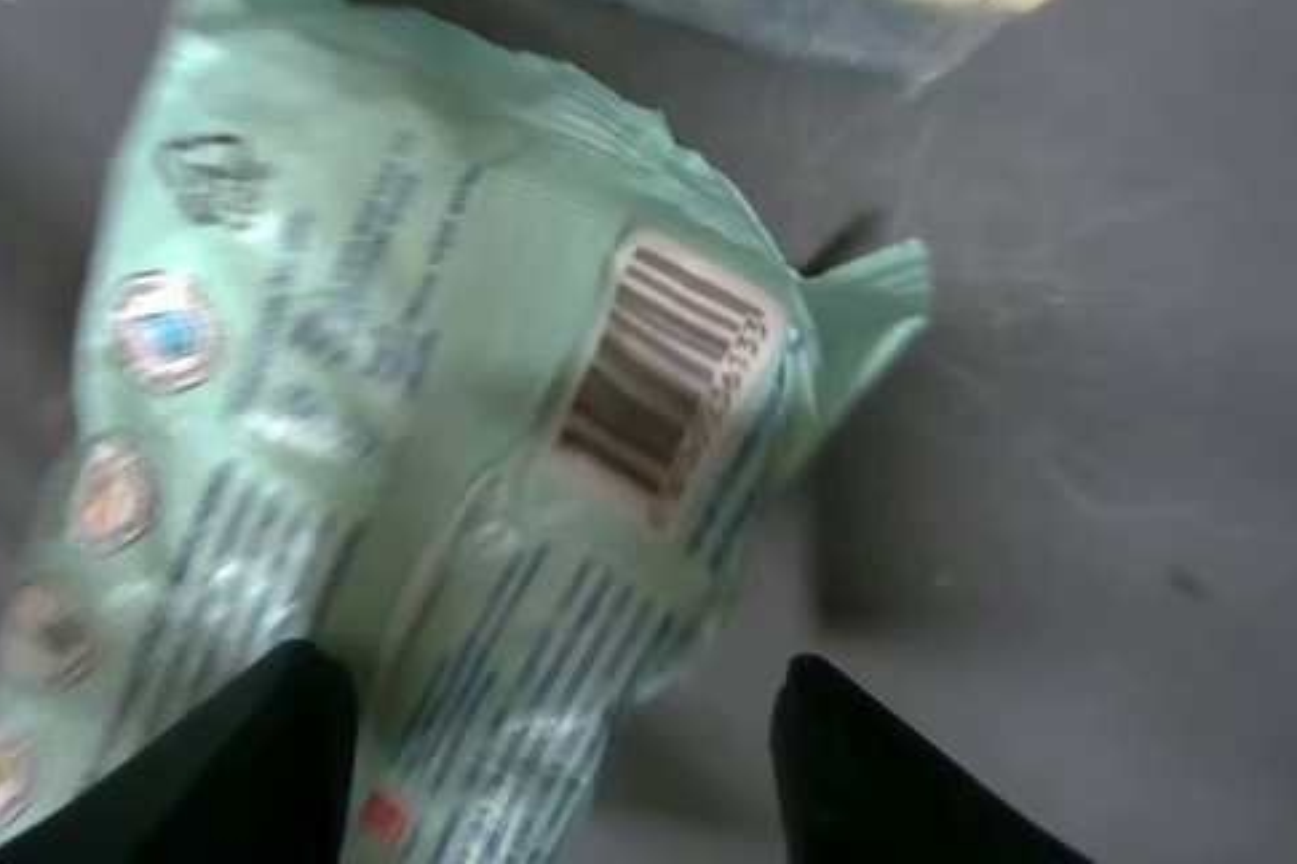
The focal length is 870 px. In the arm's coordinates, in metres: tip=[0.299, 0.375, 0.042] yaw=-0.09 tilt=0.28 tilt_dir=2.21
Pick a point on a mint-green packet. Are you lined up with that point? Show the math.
Mint-green packet: at (472, 365)
Where the gripper would land: (546, 692)
Offset right in the image ≈ -0.007 m
Offset up in the image ≈ 0.037 m
Image right, in the arm's axes = (cos(yaw), sin(yaw)) = (cos(-0.09), sin(-0.09)) = (0.996, -0.090)
Image up, in the arm's axes = (-sin(yaw), cos(yaw)) = (0.090, 0.996)
Move = offset right · image right + offset up · image up = -0.007 · (0.996, -0.090) + 0.037 · (0.090, 0.996) = (-0.004, 0.037) m
Goal = tip + move = (0.299, 0.375) + (-0.004, 0.037) = (0.295, 0.412) m
Distance to move = √((-0.004)² + 0.037²) = 0.037 m
Lined up (within 0.02 m)? 0.037 ≥ 0.02, so no
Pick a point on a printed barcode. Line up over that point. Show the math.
Printed barcode: at (685, 351)
Where the gripper would land: (546, 692)
Offset right in the image ≈ 0.013 m
Offset up in the image ≈ 0.039 m
Image right, in the arm's axes = (cos(yaw), sin(yaw)) = (cos(-0.09), sin(-0.09)) = (0.996, -0.090)
Image up, in the arm's axes = (-sin(yaw), cos(yaw)) = (0.090, 0.996)
Move = offset right · image right + offset up · image up = 0.013 · (0.996, -0.090) + 0.039 · (0.090, 0.996) = (0.016, 0.038) m
Goal = tip + move = (0.299, 0.375) + (0.016, 0.038) = (0.315, 0.413) m
Distance to move = √(0.016² + 0.038²) = 0.041 m
Lined up before the move (within 0.02 m)? 0.041 ≥ 0.02, so no
